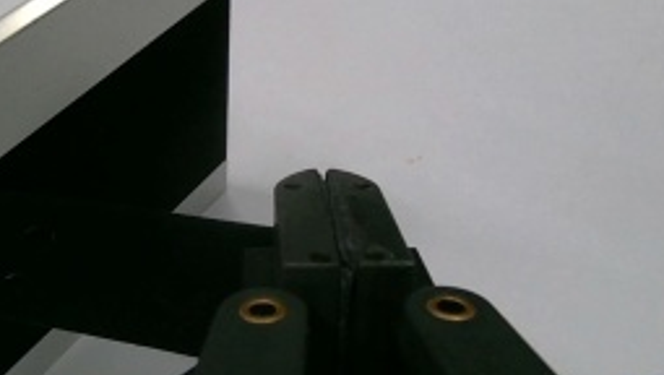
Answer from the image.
the spot at (647, 37) camera range - 14 inches
the spot at (545, 160) camera depth - 11 inches
measured depth of the spot at (524, 79) - 13 inches
viewer distance to the spot at (501, 269) - 10 inches
